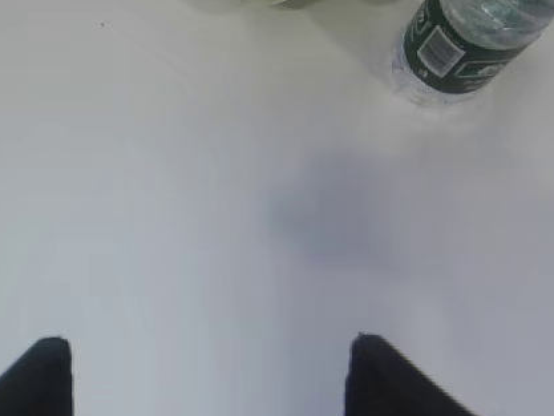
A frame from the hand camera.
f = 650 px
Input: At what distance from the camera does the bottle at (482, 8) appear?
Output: 0.319 m.
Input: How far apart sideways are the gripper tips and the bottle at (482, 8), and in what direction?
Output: 0.134 m to the right.
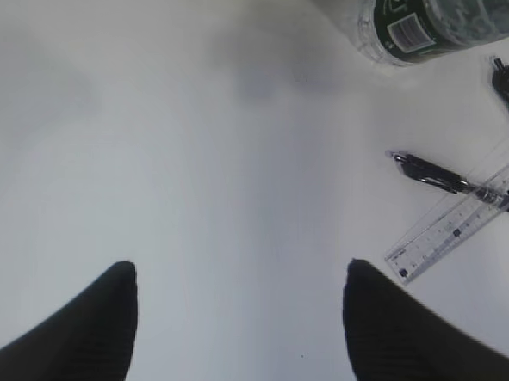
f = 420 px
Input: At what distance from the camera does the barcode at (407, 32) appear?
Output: 0.250 m.
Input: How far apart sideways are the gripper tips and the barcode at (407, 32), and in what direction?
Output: 0.098 m to the right.
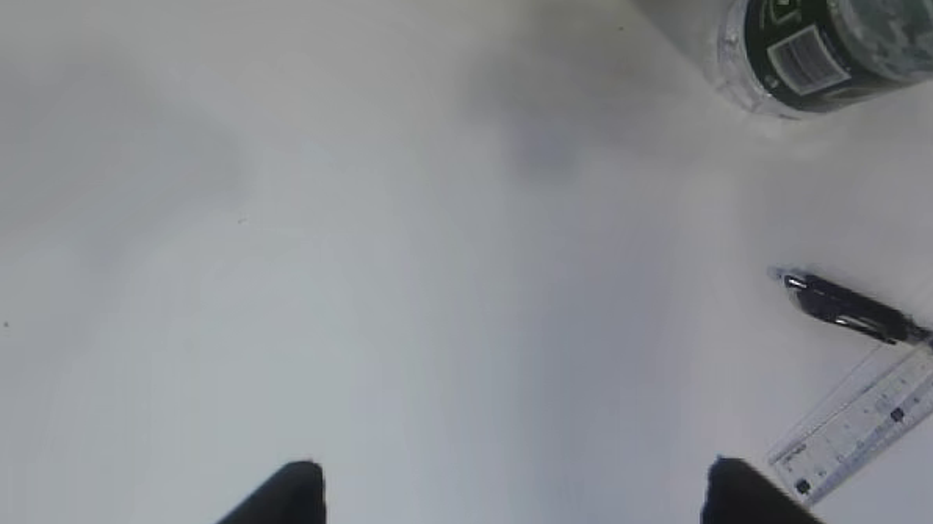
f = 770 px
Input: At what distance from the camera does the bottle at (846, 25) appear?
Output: 0.233 m.
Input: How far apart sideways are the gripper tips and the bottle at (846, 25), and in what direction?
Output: 0.100 m to the right.
